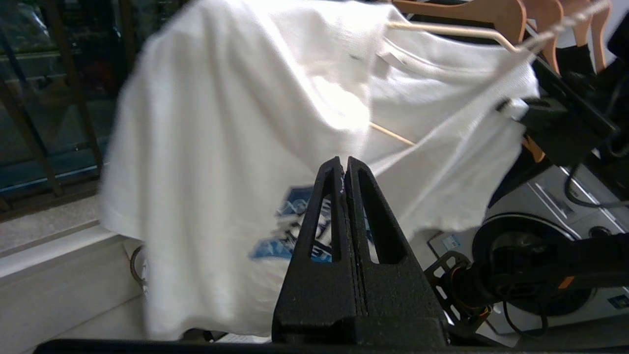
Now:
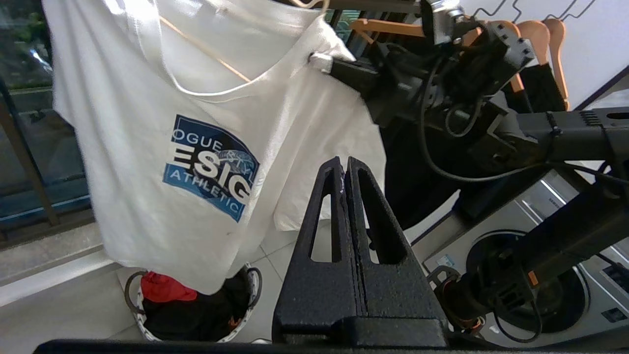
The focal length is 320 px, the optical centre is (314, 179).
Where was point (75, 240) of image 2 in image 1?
[81, 211]
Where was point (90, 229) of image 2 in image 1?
[96, 200]
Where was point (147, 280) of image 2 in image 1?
hidden
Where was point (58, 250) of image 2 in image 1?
[64, 221]
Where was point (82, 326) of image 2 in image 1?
[91, 294]
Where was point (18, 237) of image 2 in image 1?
[24, 206]
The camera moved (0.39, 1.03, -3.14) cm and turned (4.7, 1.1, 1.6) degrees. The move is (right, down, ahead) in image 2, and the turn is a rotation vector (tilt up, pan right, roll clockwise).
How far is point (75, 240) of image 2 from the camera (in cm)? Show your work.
Match in image 1: (81, 211)
Lens distortion: small
Corrected for the turn = (81, 211) rotated by (-4.7, -1.1, -1.6) degrees = (70, 245)
Shift in x = 70 - 75 = -5 px, too small to triangulate
Estimated depth: about 112.1 cm
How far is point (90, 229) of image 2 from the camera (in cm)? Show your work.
Match in image 1: (96, 200)
Lens distortion: small
Corrected for the turn = (96, 200) rotated by (-4.7, -1.1, -1.6) degrees = (86, 233)
Shift in x = 86 - 90 = -4 px, too small to triangulate
Estimated depth: about 115.3 cm
